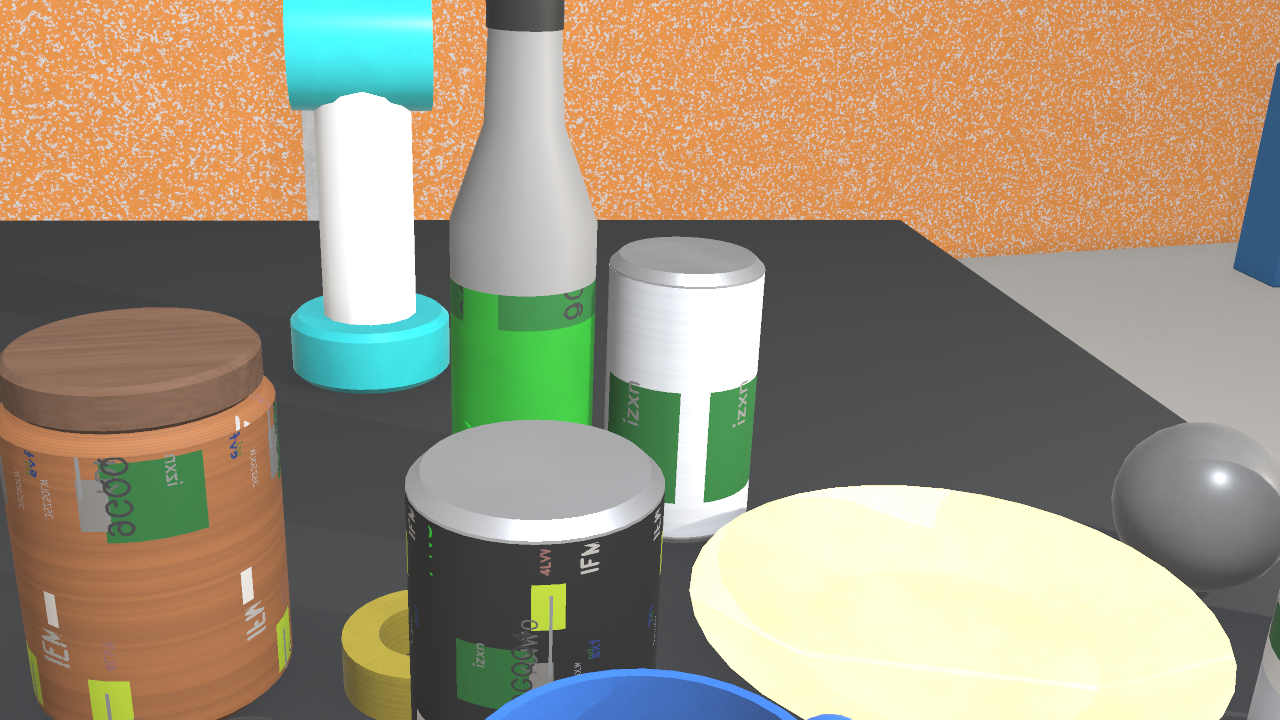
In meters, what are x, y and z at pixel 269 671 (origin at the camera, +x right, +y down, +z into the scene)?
(-0.126, 0.106, 0.421)

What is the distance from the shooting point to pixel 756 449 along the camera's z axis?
63.6cm

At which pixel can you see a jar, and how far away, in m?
(145, 514), 0.371 m

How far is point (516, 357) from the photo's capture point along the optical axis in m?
0.49

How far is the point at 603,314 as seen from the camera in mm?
830

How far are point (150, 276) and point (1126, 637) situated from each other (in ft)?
2.24

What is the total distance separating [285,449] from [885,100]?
9.301 feet

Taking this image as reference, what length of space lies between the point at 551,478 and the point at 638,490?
0.03 meters

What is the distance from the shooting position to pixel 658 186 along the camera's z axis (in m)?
3.11

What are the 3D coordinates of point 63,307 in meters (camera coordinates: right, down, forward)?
(-0.372, -0.034, 0.800)

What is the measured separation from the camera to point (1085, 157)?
3.49m

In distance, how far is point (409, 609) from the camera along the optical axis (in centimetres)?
35.8

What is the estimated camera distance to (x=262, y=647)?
16.31 inches

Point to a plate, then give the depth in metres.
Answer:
(953,612), 0.489 metres

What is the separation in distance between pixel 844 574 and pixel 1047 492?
0.15 m

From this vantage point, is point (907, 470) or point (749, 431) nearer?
point (749, 431)

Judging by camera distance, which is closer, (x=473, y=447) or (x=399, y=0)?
(x=473, y=447)

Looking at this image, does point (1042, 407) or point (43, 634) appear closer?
point (43, 634)

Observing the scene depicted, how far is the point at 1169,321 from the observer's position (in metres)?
3.01
